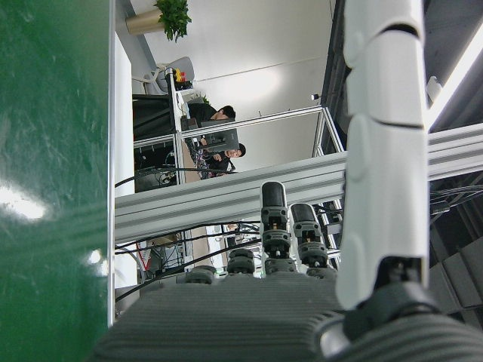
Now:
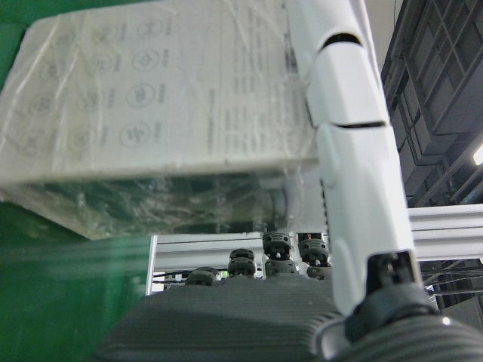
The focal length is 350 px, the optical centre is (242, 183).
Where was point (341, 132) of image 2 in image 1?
moved
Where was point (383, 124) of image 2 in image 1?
moved
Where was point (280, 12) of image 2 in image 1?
out of view
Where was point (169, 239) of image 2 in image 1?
[129, 210]
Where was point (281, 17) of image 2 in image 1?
out of view
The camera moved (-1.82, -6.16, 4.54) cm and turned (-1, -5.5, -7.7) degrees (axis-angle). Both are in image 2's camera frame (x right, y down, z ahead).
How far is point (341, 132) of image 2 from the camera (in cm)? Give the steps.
Same point in image 1: it moved, so can't triangulate
Estimated depth: about 8.4 cm
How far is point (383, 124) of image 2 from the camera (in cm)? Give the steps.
Same point in image 1: it moved, so can't triangulate
Estimated depth: about 8.4 cm
